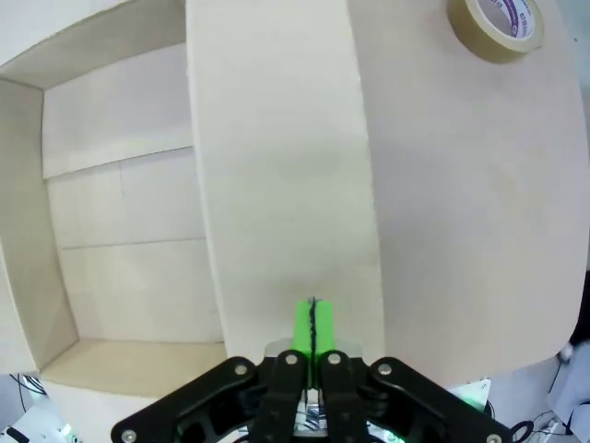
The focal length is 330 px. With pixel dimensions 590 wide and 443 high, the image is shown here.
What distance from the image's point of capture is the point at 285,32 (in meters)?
0.208

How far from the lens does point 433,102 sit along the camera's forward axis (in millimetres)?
314

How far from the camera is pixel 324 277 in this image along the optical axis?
23.4 cm

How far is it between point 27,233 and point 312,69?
0.359 metres

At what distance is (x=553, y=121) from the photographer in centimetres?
30.6

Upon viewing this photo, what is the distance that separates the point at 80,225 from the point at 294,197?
0.955ft

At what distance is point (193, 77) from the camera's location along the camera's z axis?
0.224m

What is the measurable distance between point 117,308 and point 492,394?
192.5 cm

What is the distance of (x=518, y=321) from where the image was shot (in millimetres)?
345

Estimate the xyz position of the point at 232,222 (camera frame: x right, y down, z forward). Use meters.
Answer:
(-0.045, -0.004, 0.234)

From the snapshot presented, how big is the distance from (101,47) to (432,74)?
36.1cm

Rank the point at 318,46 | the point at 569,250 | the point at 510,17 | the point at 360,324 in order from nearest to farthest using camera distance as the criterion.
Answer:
the point at 318,46 → the point at 360,324 → the point at 510,17 → the point at 569,250

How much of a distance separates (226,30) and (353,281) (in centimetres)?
20.8

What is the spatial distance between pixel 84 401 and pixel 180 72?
37.4 cm

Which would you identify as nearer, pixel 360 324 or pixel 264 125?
pixel 264 125

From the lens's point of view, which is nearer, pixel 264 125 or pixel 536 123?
pixel 264 125

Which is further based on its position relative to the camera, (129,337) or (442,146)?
(129,337)

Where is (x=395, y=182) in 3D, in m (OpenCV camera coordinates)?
(0.105, -0.049, 0.329)

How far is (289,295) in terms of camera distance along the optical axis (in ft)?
0.780

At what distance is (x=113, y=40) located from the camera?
266mm

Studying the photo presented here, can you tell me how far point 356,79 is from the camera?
211 mm

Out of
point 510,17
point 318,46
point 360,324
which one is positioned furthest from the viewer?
point 510,17

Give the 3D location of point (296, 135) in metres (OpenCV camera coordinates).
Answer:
(0.001, -0.063, 0.217)
